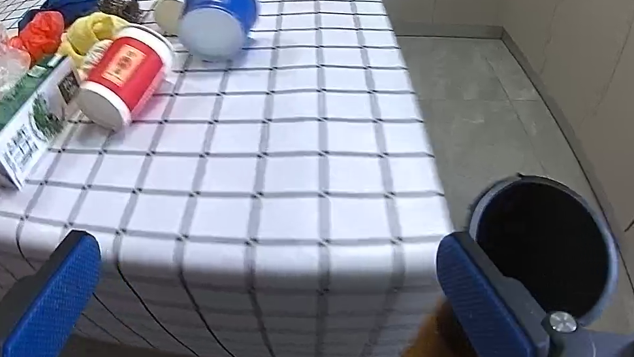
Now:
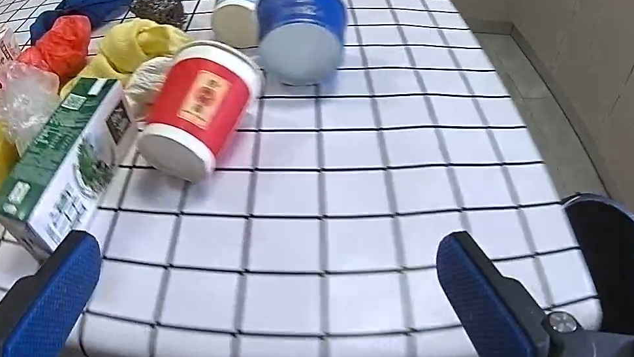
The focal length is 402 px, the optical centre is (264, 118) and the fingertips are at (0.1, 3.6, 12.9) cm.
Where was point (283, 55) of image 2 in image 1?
[194, 35]
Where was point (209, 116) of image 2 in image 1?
[125, 77]
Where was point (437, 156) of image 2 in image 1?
[313, 112]
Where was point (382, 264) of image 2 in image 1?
[243, 189]
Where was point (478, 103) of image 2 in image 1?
[370, 73]
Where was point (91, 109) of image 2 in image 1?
[47, 75]
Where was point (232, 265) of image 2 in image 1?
[129, 186]
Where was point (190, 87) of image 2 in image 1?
[115, 56]
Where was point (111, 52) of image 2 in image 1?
[73, 38]
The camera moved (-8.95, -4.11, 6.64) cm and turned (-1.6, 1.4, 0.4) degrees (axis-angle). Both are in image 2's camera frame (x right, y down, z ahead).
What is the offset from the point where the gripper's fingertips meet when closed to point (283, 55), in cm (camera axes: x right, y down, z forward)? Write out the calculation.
In image 1: (194, 35)
Lens distortion: small
Corrected for the turn = (194, 35) rotated by (1.6, -1.4, -0.4) degrees = (183, 23)
Shift in x = 183 - 283 = -100 px
Pixels from centre = 183 - 264 = -81 px
Depth = (focal length * move right - pixels from centre * move ahead) / shift = (402 * (-8.95) - (-81) * 6.64) / (-100) = (-3597.9 - (-537.84)) / (-100) = -3060.06 / (-100) = 30.6 cm
Right of the camera = (x - centre x) * depth / focal length = (283 - 264) * 30.6 / 402 = 1.4 cm
Down from the camera = (y - centre y) * depth / focal length = (55 - 118) * 30.6 / 402 = -4.8 cm
Offset = (right, down, depth) - fingertips = (1.4, -4.8, 30.6) - (0.1, 3.6, 12.9) = (1.3, -8.4, 17.7) cm
Would closing now pinch that exact spot? no
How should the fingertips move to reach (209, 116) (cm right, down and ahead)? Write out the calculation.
In image 1: (125, 77)
Lens distortion: too large to triangulate
Estimated depth: about 25.1 cm
Right of the camera = (x - centre x) * depth / focal length = (209 - 264) * 25.1 / 402 = -3.4 cm
Down from the camera = (y - centre y) * depth / focal length = (116 - 118) * 25.1 / 402 = -0.1 cm
Offset = (right, down, depth) - fingertips = (-3.4, -0.1, 25.1) - (0.1, 3.6, 12.9) = (-3.5, -3.7, 12.2) cm
Would closing now pinch that exact spot? no
